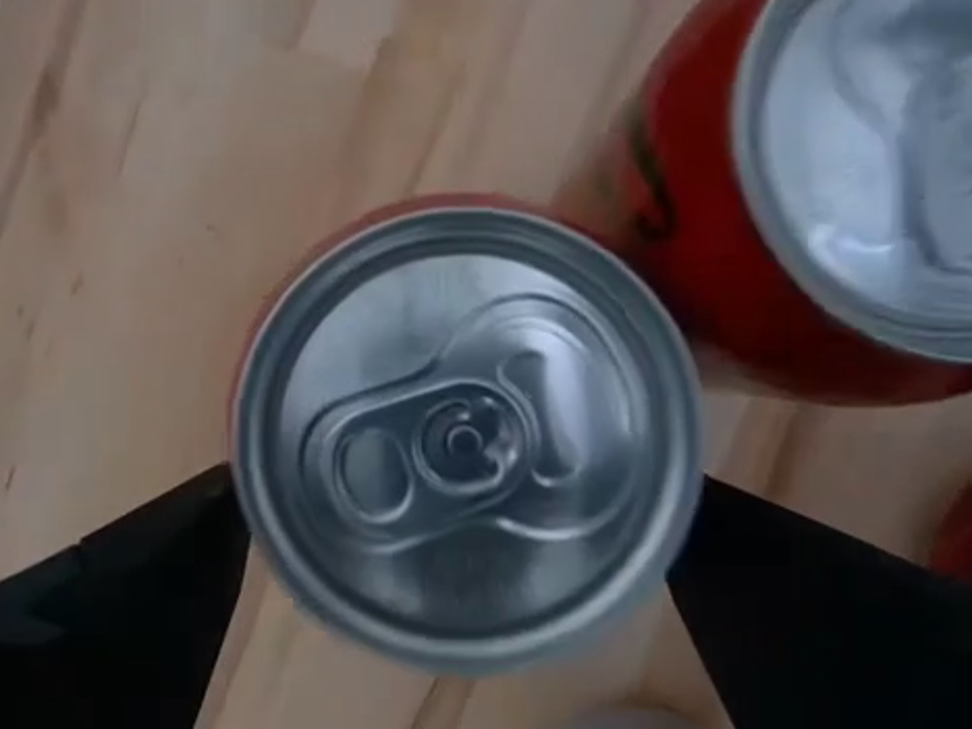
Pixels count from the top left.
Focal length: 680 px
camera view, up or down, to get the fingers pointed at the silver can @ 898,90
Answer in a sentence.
For pointing at the silver can @ 898,90, the required shift in the wrist image is up.
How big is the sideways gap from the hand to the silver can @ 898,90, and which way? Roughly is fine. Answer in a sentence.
Measured left/right from the fingertips, the silver can @ 898,90 sits 4cm right.
